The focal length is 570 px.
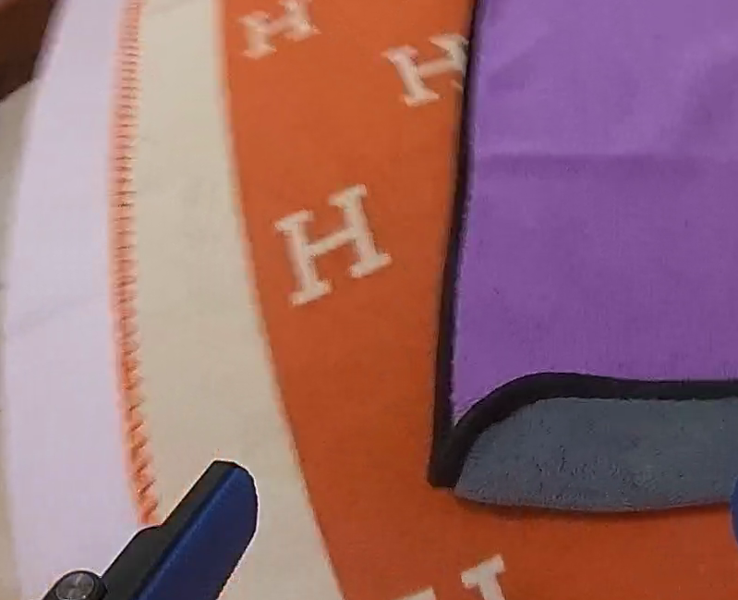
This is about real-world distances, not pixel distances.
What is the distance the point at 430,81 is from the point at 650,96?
117 millimetres

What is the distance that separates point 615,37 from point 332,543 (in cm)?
29.2

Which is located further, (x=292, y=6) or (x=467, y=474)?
(x=292, y=6)

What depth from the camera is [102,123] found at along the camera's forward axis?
0.342 meters

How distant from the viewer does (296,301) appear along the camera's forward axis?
253 millimetres

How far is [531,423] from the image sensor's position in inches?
7.49

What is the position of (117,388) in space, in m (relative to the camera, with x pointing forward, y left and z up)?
(0.258, 0.125, -0.042)

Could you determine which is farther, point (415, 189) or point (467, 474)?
point (415, 189)

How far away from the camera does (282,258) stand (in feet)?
0.867

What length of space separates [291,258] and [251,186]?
52 millimetres

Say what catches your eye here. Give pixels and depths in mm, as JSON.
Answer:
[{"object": "purple towel", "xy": [711, 178], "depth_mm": 227}]

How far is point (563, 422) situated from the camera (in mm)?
189

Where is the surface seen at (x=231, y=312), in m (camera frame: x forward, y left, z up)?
(0.259, 0.064, -0.006)

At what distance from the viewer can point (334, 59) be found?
313 millimetres

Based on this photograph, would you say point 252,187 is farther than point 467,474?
Yes

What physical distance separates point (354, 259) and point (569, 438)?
0.122 meters

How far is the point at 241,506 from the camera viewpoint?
109mm

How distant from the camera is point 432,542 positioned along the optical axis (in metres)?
0.200
